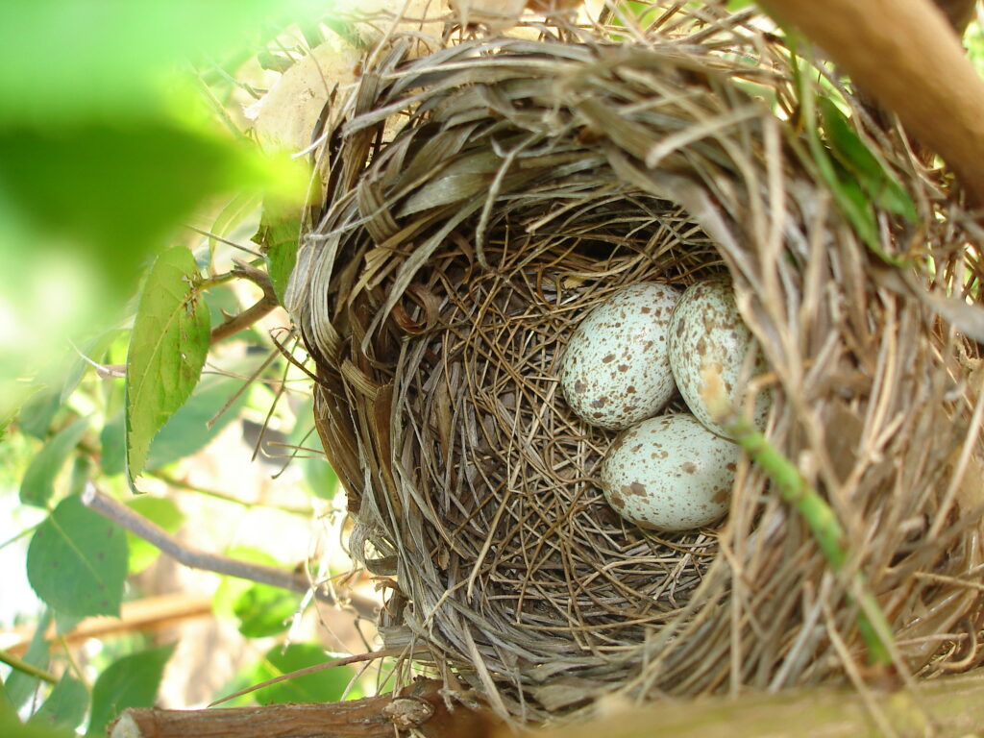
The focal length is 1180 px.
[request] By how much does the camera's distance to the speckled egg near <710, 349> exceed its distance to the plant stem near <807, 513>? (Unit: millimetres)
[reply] 46
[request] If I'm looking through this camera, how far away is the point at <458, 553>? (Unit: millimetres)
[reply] 191
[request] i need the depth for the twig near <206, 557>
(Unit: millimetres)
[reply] 249
